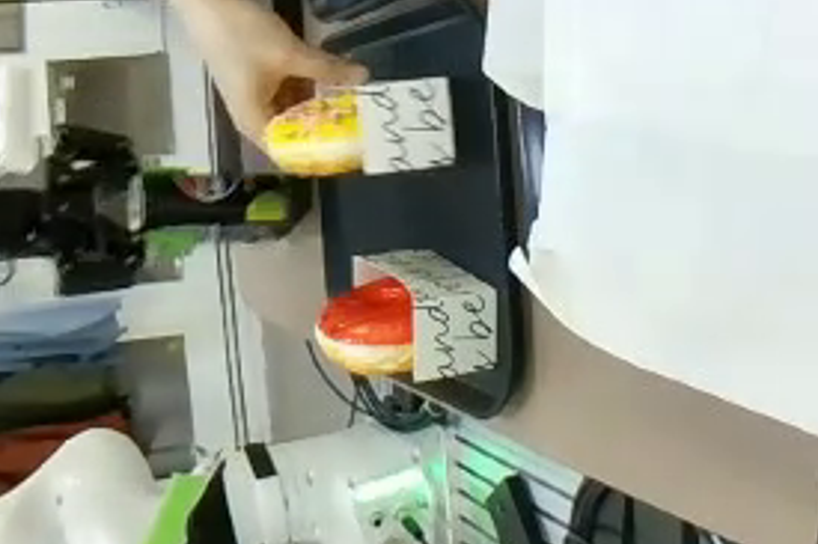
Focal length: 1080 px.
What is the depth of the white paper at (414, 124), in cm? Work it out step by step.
Physical size ≈ 5.3 cm
Edge pixels: (362, 130), (451, 120)
Apparent size = sqrt((451 - 362)^2 + (130 - 120)^2) = 90 px
Depth = focal length * physical size / apparent size = 1080 * 5.3 / 90 = 63.6 cm
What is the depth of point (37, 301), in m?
3.72
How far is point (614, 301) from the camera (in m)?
0.46
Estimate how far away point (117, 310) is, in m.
3.85
